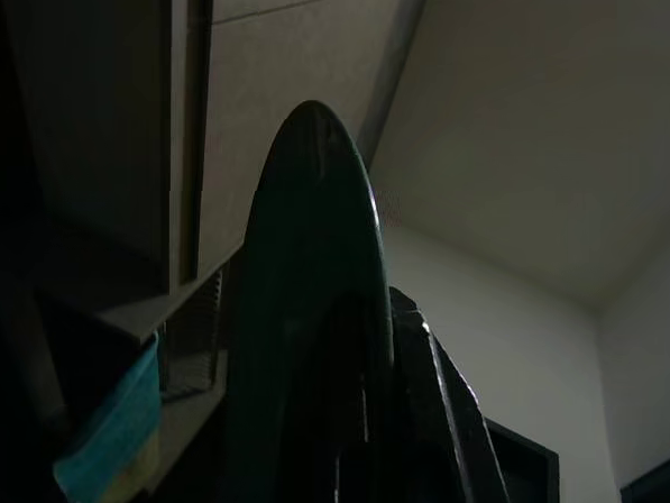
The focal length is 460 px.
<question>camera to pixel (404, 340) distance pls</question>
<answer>Around 77 millimetres.</answer>
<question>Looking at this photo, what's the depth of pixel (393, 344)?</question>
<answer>Around 77 millimetres.</answer>
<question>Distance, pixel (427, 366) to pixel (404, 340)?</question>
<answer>Around 7 millimetres.</answer>
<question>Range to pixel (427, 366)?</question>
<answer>Around 72 millimetres.</answer>
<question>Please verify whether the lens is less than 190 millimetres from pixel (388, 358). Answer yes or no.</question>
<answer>Yes.</answer>
